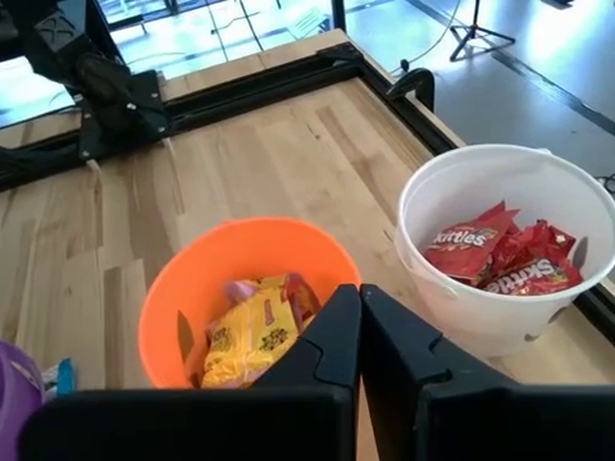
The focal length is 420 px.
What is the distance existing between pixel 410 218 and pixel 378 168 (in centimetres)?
19.6

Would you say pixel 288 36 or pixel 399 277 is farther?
pixel 288 36

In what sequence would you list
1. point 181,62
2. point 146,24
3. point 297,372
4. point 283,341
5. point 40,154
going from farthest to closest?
point 146,24 > point 181,62 > point 40,154 > point 283,341 > point 297,372

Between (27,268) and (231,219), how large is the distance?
239mm

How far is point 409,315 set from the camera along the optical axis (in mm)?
85

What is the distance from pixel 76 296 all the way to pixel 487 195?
42.2 centimetres

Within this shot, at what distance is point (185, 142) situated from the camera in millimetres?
606

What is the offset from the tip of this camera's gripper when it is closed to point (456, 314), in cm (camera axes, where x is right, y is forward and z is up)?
(8.8, 17.4, -3.9)

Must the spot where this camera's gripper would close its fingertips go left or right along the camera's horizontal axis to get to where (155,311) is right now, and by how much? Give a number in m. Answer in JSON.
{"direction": "left", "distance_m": 0.118}

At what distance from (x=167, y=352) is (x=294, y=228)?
4.87 inches

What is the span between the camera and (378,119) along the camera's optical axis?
571 mm

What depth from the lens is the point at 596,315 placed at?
333mm

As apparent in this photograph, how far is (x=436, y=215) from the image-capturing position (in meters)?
0.353

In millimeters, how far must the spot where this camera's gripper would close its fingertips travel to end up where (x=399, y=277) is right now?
301

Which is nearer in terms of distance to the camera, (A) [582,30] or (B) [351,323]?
(B) [351,323]

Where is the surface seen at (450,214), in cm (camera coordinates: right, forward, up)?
(12.6, 36.0, 1.4)

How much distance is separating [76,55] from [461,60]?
2.231m

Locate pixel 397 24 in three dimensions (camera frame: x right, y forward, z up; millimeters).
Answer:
(592, 2681, 1343)

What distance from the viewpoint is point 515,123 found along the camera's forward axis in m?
1.862

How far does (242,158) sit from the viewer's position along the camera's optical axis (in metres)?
0.561

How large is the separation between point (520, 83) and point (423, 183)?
6.939 feet

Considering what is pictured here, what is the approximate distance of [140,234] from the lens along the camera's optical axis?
49.3 centimetres

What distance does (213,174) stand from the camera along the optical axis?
0.547 meters

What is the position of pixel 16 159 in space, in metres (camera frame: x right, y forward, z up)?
(-0.396, 0.576, 0.097)

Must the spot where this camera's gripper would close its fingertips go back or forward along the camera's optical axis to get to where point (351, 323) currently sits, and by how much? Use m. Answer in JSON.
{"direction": "back", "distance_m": 0.028}

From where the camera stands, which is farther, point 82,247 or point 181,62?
point 181,62

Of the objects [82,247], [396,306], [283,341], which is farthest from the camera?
[82,247]
